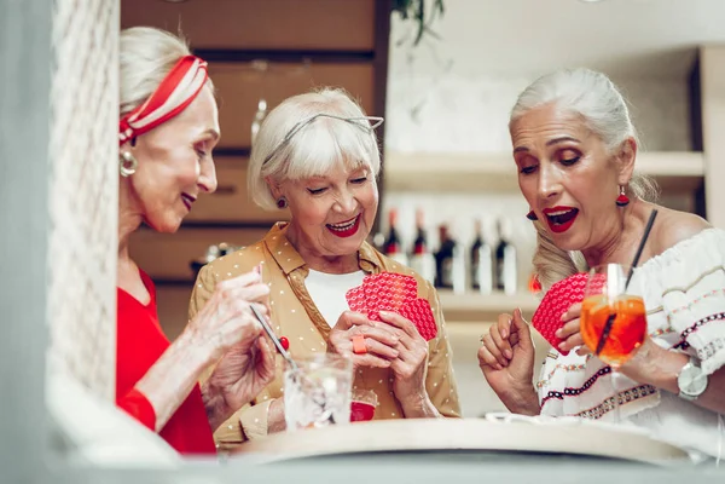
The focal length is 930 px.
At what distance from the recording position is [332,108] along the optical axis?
2.28 meters

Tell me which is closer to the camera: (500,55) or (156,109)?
(156,109)

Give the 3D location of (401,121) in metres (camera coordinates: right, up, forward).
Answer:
(0.19, 0.60, 4.59)

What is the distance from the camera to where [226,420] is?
1837mm

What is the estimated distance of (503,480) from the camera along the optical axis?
0.77 m

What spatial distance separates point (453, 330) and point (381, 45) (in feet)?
5.84

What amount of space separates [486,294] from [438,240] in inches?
18.4

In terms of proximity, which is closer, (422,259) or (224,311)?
(224,311)

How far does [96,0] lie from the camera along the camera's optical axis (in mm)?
1080

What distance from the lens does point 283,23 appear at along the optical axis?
308 cm

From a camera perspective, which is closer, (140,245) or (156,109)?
(156,109)

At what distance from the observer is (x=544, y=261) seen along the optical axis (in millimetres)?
2211

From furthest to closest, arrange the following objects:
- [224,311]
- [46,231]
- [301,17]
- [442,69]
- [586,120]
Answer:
1. [442,69]
2. [301,17]
3. [586,120]
4. [224,311]
5. [46,231]

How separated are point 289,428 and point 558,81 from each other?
1.12 m

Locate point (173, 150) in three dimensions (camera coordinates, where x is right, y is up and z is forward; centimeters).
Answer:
(-30, 15, 149)

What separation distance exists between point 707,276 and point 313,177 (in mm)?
918

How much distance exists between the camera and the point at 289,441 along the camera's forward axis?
103 centimetres

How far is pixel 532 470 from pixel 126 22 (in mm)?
2798

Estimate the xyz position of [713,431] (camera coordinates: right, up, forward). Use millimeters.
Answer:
(640, -345, 1690)

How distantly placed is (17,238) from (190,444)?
78 centimetres

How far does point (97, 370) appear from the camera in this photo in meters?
1.03

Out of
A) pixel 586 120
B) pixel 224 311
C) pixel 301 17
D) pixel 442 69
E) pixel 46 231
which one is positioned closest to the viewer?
pixel 46 231

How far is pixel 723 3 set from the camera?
3.87 m
